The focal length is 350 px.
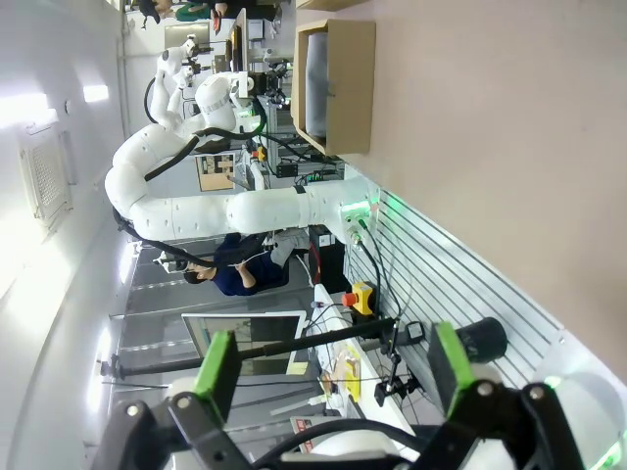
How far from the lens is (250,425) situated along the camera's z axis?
247.5cm

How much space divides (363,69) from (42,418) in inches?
97.20

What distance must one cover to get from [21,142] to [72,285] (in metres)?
1.242

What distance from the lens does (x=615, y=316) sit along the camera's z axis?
8.56 inches

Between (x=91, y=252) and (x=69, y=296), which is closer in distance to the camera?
(x=69, y=296)

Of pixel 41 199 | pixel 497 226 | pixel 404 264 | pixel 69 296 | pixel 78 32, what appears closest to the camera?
pixel 497 226

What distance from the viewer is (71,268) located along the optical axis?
243.6 cm

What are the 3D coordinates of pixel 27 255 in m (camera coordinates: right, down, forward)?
(-1.913, 0.088, 1.822)

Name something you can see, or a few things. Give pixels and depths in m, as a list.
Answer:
- box [352,87]: 0.567 m
- table [491,127]: 0.338 m

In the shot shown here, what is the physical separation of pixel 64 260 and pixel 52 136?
3.391 feet

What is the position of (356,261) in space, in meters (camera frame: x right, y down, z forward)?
(0.132, 0.062, 1.103)

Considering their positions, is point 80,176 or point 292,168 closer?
point 292,168

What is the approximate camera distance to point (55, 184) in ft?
7.545

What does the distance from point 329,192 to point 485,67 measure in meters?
0.645

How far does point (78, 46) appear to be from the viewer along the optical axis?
111.14 inches

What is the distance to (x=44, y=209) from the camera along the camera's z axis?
6.976ft

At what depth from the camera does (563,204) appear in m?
0.265

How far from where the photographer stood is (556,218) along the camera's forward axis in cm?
27.6
